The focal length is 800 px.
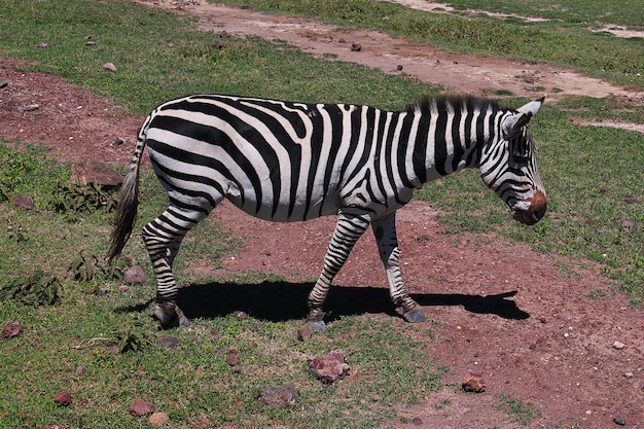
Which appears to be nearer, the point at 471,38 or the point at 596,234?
the point at 596,234

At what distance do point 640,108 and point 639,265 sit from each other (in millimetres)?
7187

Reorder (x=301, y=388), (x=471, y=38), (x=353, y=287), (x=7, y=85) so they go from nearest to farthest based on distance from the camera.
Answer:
(x=301, y=388)
(x=353, y=287)
(x=7, y=85)
(x=471, y=38)

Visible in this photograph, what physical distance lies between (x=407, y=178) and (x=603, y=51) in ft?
49.9

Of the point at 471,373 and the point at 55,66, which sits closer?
the point at 471,373

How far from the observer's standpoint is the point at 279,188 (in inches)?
272

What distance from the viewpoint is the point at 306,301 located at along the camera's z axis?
7.86 m

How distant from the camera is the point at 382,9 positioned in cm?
2423

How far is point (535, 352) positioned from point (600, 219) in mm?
3495

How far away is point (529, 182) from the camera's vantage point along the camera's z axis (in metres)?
7.06

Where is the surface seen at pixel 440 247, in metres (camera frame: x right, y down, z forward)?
(1.34, 0.37, 9.04)

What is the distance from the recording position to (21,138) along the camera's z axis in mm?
11461

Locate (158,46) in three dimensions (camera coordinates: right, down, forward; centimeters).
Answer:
(-343, -352, 1689)

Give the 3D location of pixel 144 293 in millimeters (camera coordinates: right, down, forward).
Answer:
(-1714, 765, 7762)

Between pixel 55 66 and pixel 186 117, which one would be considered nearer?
pixel 186 117

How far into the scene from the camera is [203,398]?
6160 millimetres

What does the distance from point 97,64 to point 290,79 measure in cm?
368

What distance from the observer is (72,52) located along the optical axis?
52.1ft

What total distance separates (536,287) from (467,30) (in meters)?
14.7

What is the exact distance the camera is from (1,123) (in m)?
11.9

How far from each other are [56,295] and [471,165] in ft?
13.1

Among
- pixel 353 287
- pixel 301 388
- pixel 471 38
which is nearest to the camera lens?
pixel 301 388

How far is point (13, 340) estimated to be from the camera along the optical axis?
22.3 ft
